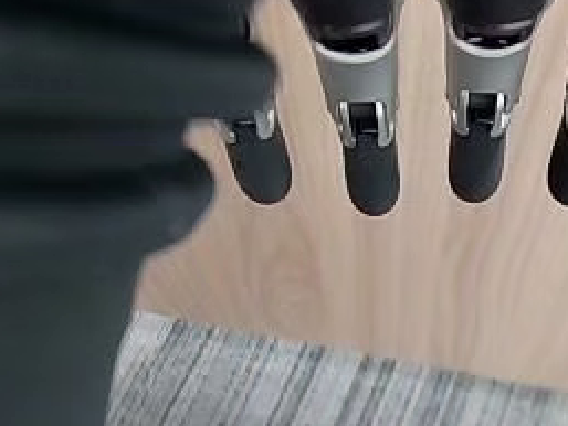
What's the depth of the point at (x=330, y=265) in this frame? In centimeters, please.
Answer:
About 45.7 centimeters
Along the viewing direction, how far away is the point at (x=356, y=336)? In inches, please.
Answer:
About 20.9 inches
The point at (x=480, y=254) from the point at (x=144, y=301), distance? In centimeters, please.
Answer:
About 29.4 centimeters
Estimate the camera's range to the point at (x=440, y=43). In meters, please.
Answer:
About 0.285 meters
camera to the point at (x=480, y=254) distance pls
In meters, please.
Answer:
About 0.399 meters
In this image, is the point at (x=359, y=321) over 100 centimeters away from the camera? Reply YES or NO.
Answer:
NO
